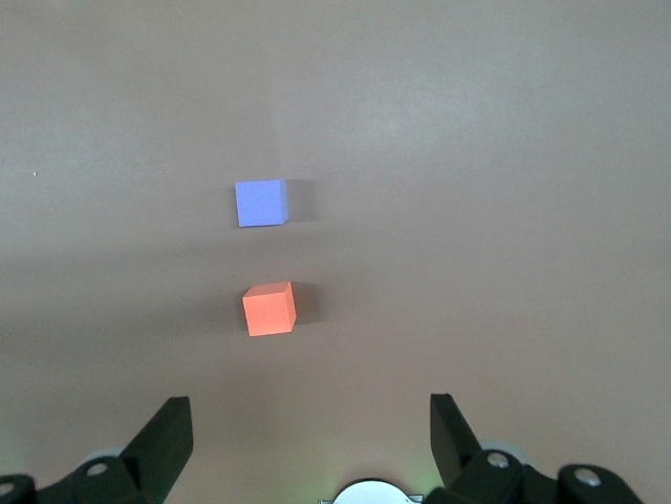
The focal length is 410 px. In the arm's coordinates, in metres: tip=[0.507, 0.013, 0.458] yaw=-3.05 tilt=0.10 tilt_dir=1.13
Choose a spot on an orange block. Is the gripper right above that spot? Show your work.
Orange block: pixel (268, 310)
Going straight down, the gripper lands at: (342, 232)
Offset right in the picture ≈ -0.104 m
Offset up in the picture ≈ -0.101 m
Picture right, in the arm's axes = (cos(yaw), sin(yaw)) = (cos(-3.05), sin(-3.05)) = (-0.996, -0.091)
Picture up, in the arm's axes = (-sin(yaw), cos(yaw)) = (0.091, -0.996)
Move = offset right · picture right + offset up · picture up = -0.104 · (-0.996, -0.091) + (-0.101) · (0.091, -0.996) = (0.094, 0.110) m
New position = tip + move = (0.507, 0.013) + (0.094, 0.110) = (0.601, 0.123) m
Length of the move = √(0.094² + 0.110²) = 0.145 m
Lined up (within 0.02 m)? 0.145 ≥ 0.02, so no
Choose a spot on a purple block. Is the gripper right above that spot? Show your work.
Purple block: pixel (260, 203)
Going straight down, the gripper lands at: (342, 232)
Offset right in the picture ≈ -0.110 m
Offset up in the picture ≈ 0.050 m
Picture right, in the arm's axes = (cos(yaw), sin(yaw)) = (cos(-3.05), sin(-3.05)) = (-0.996, -0.091)
Picture up, in the arm's axes = (-sin(yaw), cos(yaw)) = (0.091, -0.996)
Move = offset right · picture right + offset up · picture up = -0.110 · (-0.996, -0.091) + 0.050 · (0.091, -0.996) = (0.114, -0.040) m
New position = tip + move = (0.507, 0.013) + (0.114, -0.040) = (0.621, -0.027) m
Length of the move = √(0.114² + (-0.040)²) = 0.121 m
Lined up (within 0.02 m)? 0.121 ≥ 0.02, so no
